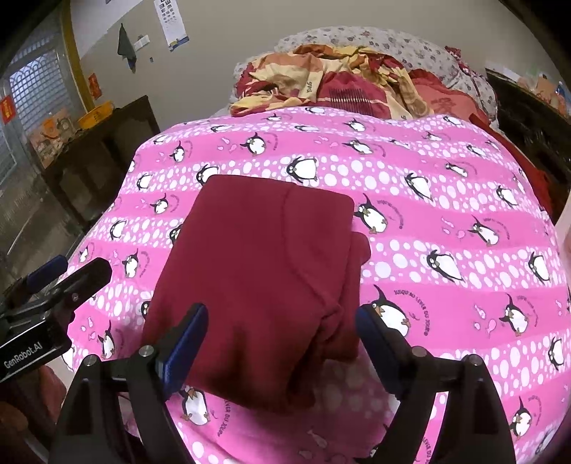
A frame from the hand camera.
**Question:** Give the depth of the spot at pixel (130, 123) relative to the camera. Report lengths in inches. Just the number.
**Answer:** 54.8

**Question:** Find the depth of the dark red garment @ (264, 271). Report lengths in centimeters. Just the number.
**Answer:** 19.2

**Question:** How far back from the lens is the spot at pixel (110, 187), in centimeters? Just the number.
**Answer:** 176.2

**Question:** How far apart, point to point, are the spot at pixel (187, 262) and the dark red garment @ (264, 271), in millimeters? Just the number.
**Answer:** 85

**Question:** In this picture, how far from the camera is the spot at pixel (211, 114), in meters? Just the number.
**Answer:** 1.347

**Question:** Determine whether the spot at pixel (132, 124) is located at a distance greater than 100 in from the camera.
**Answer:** No

